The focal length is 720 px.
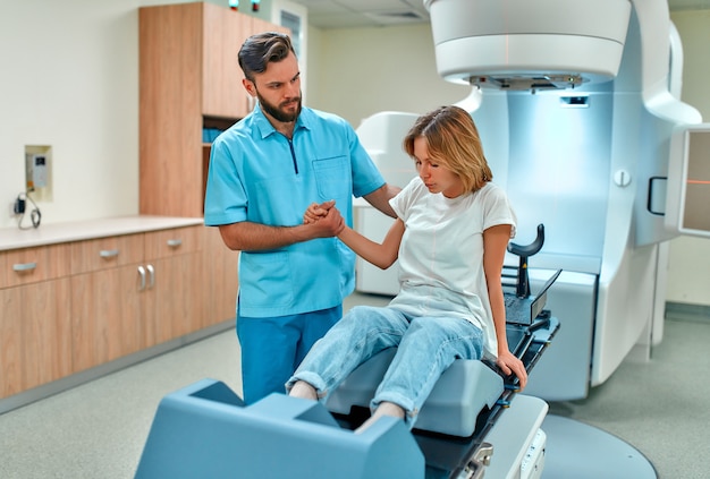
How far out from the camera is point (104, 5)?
3.85m

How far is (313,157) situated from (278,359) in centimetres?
52

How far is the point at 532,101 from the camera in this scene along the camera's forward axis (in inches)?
109

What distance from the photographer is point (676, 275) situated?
486 centimetres

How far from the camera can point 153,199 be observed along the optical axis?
4133 mm

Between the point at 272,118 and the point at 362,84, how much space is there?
14.9 ft

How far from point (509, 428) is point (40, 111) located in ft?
9.17

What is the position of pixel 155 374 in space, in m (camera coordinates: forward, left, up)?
(3.45, 0.95, -0.64)

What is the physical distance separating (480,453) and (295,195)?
786 millimetres

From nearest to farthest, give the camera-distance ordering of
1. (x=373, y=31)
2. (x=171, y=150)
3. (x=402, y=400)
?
(x=402, y=400)
(x=171, y=150)
(x=373, y=31)

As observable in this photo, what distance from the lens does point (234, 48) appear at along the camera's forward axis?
4145 millimetres

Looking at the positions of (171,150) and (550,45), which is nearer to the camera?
(550,45)

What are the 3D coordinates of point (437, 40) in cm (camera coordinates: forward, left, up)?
(225, -26, 62)

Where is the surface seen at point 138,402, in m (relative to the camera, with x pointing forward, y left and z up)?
(3.07, 0.92, -0.69)

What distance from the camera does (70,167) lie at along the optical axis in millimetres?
3723

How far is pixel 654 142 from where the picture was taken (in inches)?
103

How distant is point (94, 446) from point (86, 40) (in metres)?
2.17

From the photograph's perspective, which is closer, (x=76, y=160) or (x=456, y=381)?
(x=456, y=381)

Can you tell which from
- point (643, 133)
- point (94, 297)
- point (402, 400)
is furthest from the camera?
point (94, 297)

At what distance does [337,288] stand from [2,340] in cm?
165

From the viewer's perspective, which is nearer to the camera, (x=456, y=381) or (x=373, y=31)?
(x=456, y=381)

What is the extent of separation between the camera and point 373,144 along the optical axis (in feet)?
9.62

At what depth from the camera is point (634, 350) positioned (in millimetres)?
3812
